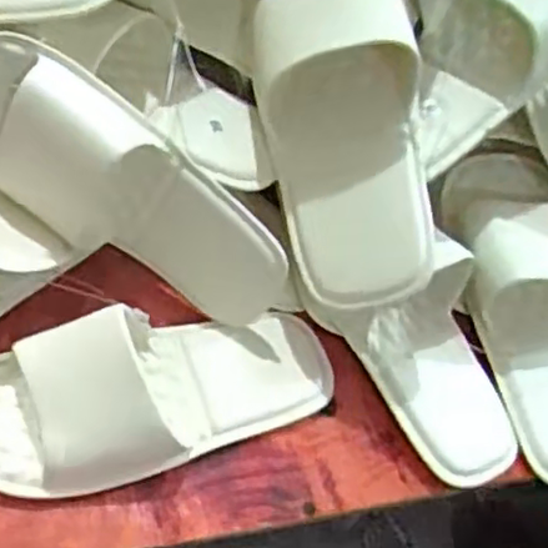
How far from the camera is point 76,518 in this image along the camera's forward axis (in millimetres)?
443

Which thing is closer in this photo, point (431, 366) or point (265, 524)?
point (265, 524)

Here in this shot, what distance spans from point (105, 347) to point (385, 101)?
0.219m

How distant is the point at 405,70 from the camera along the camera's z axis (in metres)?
0.459

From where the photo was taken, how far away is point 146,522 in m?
0.450

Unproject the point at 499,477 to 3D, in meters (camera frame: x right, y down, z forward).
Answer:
(0.138, 0.126, 0.503)

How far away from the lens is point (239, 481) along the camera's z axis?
47.3 cm

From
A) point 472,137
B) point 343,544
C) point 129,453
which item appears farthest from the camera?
point 343,544

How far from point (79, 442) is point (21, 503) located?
4.8cm

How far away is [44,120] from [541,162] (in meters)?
0.352

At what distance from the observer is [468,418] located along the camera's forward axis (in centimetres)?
50.9

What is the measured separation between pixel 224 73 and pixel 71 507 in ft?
0.997

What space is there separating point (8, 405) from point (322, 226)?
8.69 inches

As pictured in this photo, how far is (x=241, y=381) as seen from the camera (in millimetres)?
497

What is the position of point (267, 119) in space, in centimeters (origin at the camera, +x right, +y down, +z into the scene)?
(-0.5, -9.7, 50.0)

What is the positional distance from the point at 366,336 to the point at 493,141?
7.14 inches

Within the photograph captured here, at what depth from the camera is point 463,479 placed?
493 mm

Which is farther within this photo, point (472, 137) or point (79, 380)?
point (472, 137)

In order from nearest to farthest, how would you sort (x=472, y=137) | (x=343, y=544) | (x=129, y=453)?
(x=129, y=453) < (x=472, y=137) < (x=343, y=544)

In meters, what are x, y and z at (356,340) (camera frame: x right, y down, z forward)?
(0.052, 0.043, 0.517)

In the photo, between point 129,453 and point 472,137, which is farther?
point 472,137

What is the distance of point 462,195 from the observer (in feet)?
1.893

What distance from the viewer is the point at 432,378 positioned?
20.14 inches
